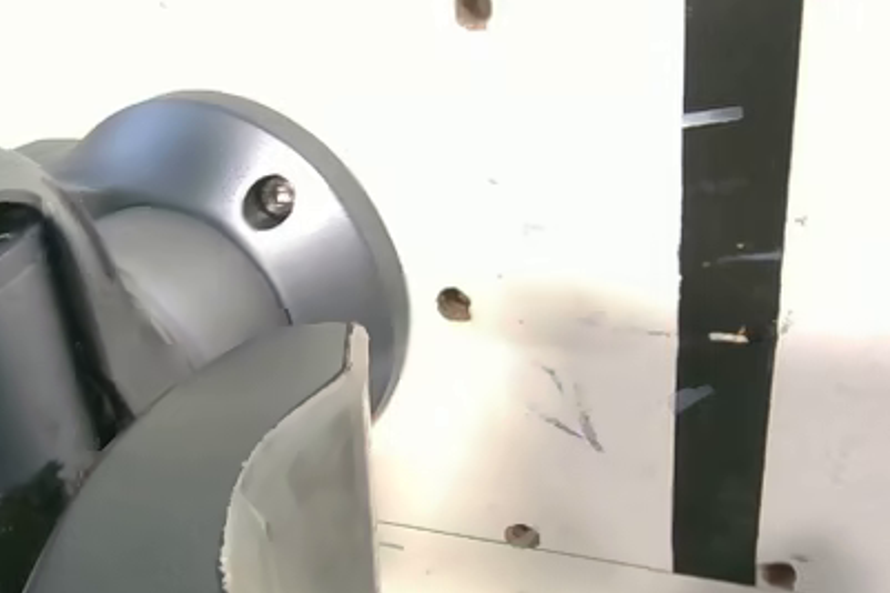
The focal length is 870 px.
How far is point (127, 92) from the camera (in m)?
0.224
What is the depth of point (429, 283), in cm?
21.4
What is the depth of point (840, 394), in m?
0.184
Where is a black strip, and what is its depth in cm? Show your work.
Location: (742, 238)
Edge pixels: (681, 237), (785, 244)
Span in pixels = √((785 − 681)² + (244 − 237)²) = 104 px
Physical span ≈ 2.0 cm
Distance = focal length × physical span ÷ span in pixels = 870 × 2.0 ÷ 104 = 16.7 cm
